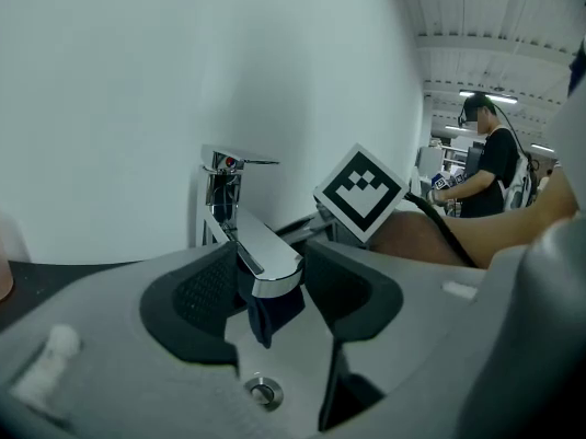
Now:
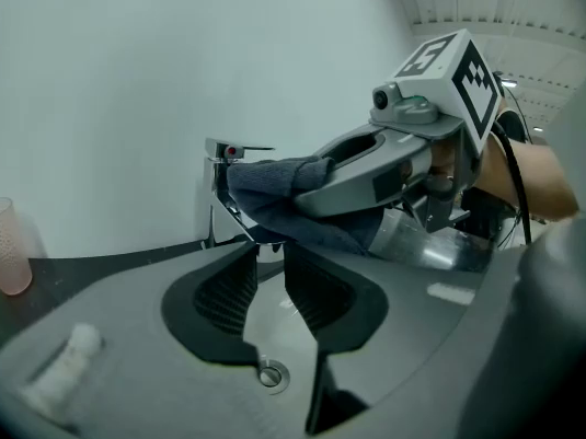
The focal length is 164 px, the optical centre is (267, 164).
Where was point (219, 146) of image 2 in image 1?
[216, 155]
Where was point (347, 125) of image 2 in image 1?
[351, 141]
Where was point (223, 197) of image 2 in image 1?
[218, 212]
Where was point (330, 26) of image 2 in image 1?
[339, 36]
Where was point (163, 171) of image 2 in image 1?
[155, 179]
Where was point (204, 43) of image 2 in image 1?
[208, 44]
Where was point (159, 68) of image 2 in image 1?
[157, 68]
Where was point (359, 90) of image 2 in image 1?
[364, 103]
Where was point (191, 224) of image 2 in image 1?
[183, 235]
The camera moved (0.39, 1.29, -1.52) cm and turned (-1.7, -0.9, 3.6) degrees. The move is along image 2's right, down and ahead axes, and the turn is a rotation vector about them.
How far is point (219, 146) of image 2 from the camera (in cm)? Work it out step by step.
Same point in image 1: (216, 155)
Lens distortion: small
Corrected for the turn = (216, 155) rotated by (1.7, 0.9, -3.6) degrees = (218, 153)
Shift in y = 153 - 146 = 7 px, too small to triangulate
Depth ≈ 17.9 cm
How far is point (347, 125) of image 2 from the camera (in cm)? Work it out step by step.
Same point in image 1: (351, 141)
Lens distortion: too large to triangulate
Depth ≈ 50.6 cm
